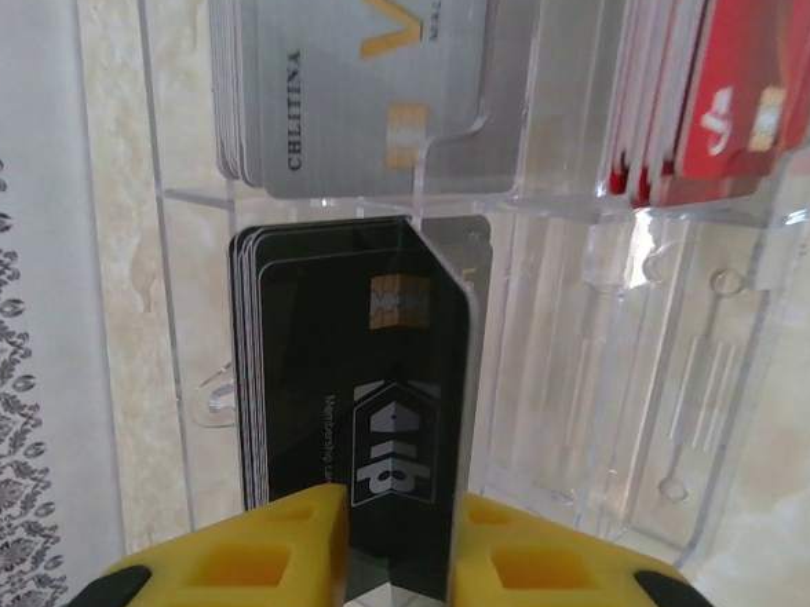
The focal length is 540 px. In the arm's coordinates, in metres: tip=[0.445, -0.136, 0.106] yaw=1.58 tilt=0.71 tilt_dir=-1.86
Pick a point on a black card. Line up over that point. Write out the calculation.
Black card: pixel (404, 395)
Spot straight below the gripper: (585, 371)
Offset right in the picture ≈ -0.008 m
Offset up in the picture ≈ 0.015 m (measured parallel to the ground, though from here the point appears below the landing spot)
Picture right, in the arm's axes = (cos(yaw), sin(yaw)) = (cos(1.58), sin(1.58)) = (-0.009, 1.000)
Picture up, in the arm's axes = (-sin(yaw), cos(yaw)) = (-1.000, -0.009)
Move = offset right · picture right + offset up · picture up = -0.008 · (-0.009, 1.000) + 0.015 · (-1.000, -0.009) = (-0.015, -0.008) m
Target = tip + move = (0.445, -0.136) + (-0.015, -0.008) = (0.430, -0.144) m
Length of the move = √((-0.015)² + (-0.008)²) = 0.017 m
Lined up to begin with (within 0.02 m)? 0.017 < 0.02, so yes
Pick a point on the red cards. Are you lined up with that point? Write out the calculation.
Red cards: pixel (728, 92)
Spot straight below the gripper: (585, 371)
Offset right in the picture ≈ 0.035 m
Offset up in the picture ≈ 0.070 m
Picture right, in the arm's axes = (cos(yaw), sin(yaw)) = (cos(1.58), sin(1.58)) = (-0.009, 1.000)
Picture up, in the arm's axes = (-sin(yaw), cos(yaw)) = (-1.000, -0.009)
Move = offset right · picture right + offset up · picture up = 0.035 · (-0.009, 1.000) + 0.070 · (-1.000, -0.009) = (-0.070, 0.034) m
Target = tip + move = (0.445, -0.136) + (-0.070, 0.034) = (0.375, -0.102) m
Length of the move = √((-0.070)² + 0.034²) = 0.078 m
Lined up (within 0.02 m)? 0.078 ≥ 0.02, so no
